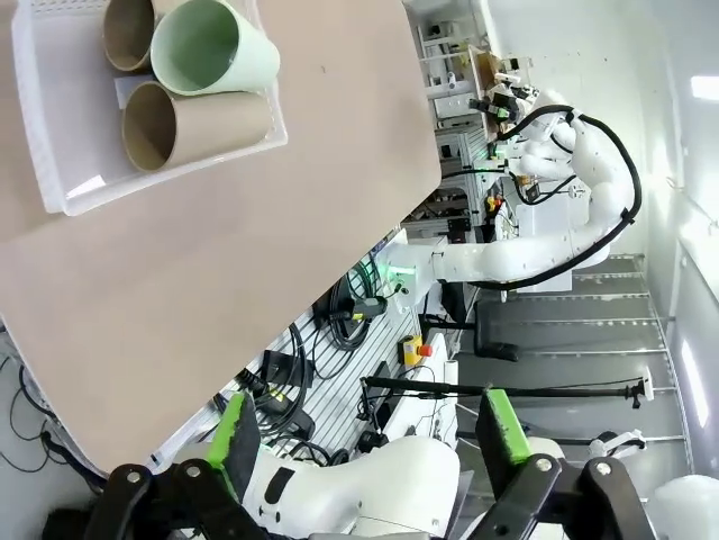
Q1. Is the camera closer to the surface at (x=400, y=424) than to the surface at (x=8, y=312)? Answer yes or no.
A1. No.

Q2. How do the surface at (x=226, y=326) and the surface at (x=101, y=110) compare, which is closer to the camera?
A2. The surface at (x=101, y=110).

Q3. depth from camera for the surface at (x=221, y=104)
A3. 35.5 centimetres.

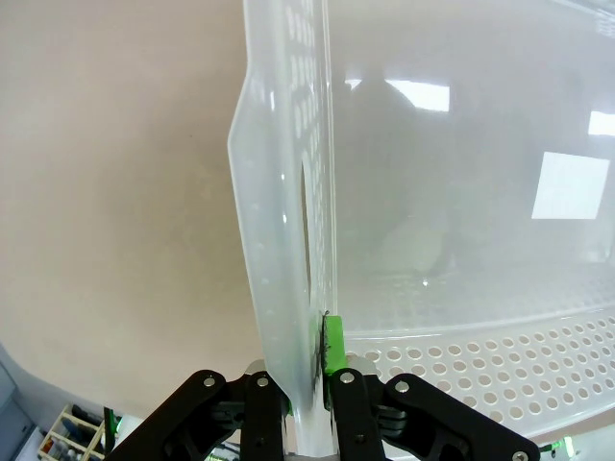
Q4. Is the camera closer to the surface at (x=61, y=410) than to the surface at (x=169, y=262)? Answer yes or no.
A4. No.

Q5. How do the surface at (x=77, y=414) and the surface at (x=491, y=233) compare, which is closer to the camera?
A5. The surface at (x=491, y=233).

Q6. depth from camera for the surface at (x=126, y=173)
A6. 18.4 centimetres.

